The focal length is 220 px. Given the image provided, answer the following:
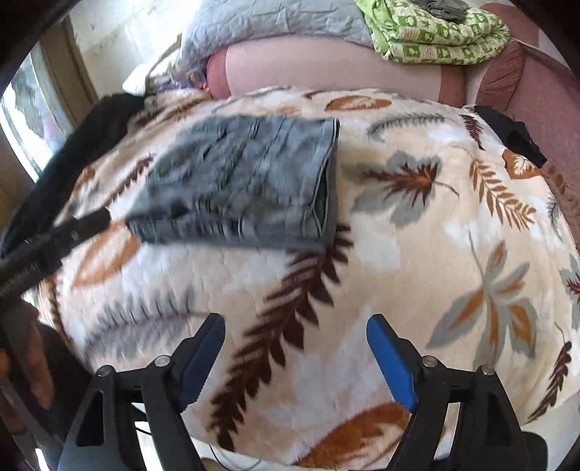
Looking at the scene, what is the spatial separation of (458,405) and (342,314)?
0.131 meters

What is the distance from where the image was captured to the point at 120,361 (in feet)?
0.513

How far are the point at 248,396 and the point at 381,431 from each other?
0.338ft

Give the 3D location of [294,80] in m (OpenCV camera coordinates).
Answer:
(0.003, -0.487, 0.485)

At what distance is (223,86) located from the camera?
521 millimetres

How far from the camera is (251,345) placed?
0.159 meters

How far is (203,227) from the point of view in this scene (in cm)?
19.1

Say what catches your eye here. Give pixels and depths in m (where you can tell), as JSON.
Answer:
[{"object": "bare blanket", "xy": [435, 253], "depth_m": 0.182}, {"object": "small black cloth", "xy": [511, 133]}, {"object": "pants", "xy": [246, 181], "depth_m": 0.204}]

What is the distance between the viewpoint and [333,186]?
215 millimetres

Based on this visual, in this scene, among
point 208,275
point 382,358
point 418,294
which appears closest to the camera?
point 382,358

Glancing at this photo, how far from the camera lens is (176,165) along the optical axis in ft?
0.719

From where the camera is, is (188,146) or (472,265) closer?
(472,265)

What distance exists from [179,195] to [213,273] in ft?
0.263

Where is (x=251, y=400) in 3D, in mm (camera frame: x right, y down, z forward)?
(-32, 108, 138)

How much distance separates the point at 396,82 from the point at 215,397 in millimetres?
726

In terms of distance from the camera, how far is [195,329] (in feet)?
0.547

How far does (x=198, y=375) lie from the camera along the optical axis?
7.3 cm

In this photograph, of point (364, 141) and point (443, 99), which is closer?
point (364, 141)
